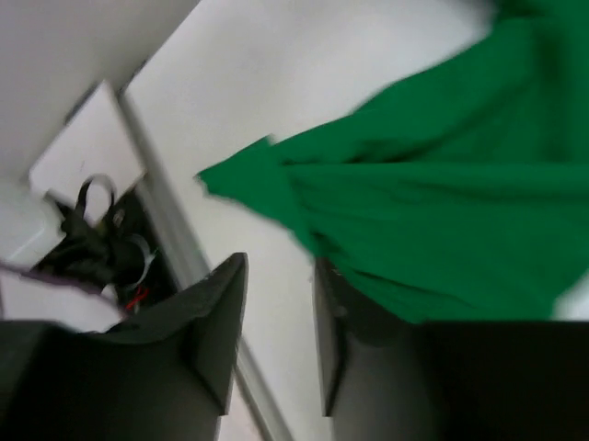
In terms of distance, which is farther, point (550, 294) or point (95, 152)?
point (95, 152)

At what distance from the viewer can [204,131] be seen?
1.492 feet

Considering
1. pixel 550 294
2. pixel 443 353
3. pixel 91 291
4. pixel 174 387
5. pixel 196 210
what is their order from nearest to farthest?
pixel 443 353 < pixel 174 387 < pixel 550 294 < pixel 91 291 < pixel 196 210

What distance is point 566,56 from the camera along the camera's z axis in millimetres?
274

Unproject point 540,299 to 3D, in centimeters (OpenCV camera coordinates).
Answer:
(17.8, 5.3, 25.8)

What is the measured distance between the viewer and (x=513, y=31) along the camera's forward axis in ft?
0.968

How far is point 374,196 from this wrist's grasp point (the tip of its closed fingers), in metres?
0.195

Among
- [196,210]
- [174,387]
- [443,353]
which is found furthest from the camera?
[196,210]

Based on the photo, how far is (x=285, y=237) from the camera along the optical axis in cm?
38.1

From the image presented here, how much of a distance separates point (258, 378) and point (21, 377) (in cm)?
37.2

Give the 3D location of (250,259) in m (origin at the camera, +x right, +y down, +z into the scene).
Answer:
(-0.049, 0.037, 0.398)

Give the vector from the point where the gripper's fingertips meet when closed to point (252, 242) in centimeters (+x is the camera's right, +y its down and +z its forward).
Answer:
(-4.0, 0.1, 25.0)

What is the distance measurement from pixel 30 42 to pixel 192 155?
26.7 cm

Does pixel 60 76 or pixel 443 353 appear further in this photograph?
pixel 60 76

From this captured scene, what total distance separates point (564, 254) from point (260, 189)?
273mm

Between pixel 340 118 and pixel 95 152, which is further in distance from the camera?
pixel 95 152

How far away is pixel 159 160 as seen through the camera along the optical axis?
19.20 inches

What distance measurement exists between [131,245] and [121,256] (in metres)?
0.035

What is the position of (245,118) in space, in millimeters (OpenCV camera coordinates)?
(-59, -128, 427)

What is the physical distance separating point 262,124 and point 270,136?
0.063 feet

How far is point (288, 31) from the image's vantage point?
41.3cm

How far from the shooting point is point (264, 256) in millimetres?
390

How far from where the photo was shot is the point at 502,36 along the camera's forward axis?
0.298m

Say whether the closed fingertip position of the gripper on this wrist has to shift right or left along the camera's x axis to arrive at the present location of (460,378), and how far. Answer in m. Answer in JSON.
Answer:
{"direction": "right", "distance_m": 0.021}

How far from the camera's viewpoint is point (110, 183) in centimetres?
51.4

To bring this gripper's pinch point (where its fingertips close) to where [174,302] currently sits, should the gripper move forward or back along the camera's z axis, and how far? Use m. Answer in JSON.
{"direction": "back", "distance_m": 0.055}

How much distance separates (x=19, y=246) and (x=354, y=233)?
0.296 m
